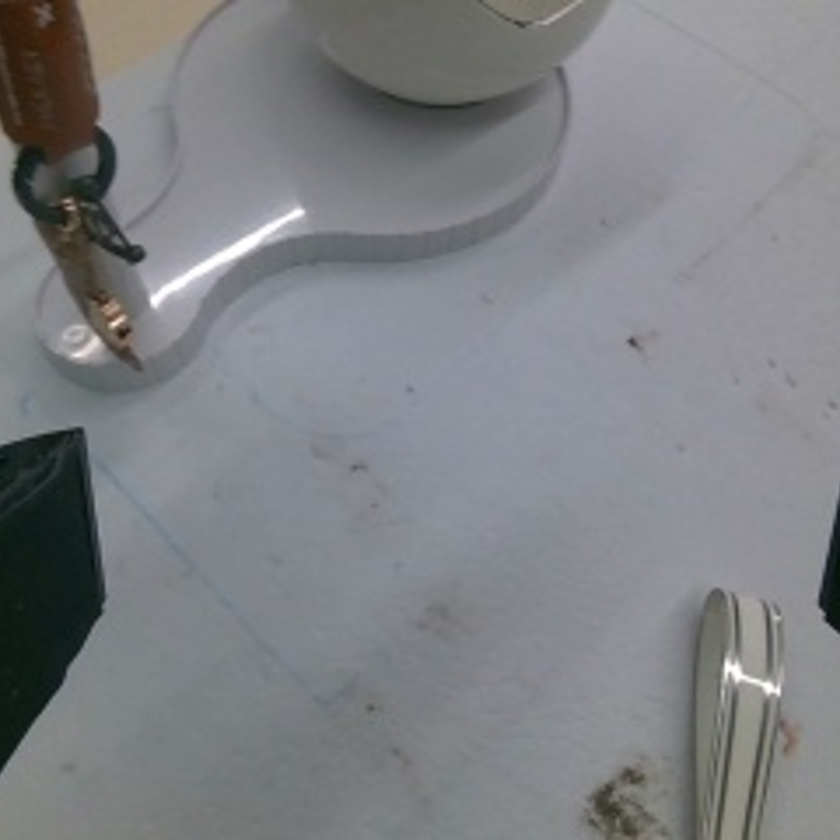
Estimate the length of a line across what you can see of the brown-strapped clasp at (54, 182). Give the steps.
Physical size: about 2.4 cm
Edges: (14, 193), (112, 167)
Size in the image = sqrt((112 - 14)^2 + (193 - 167)^2) = 101 px
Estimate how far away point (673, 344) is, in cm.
28.3
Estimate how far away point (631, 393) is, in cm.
27.2
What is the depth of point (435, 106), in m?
0.315
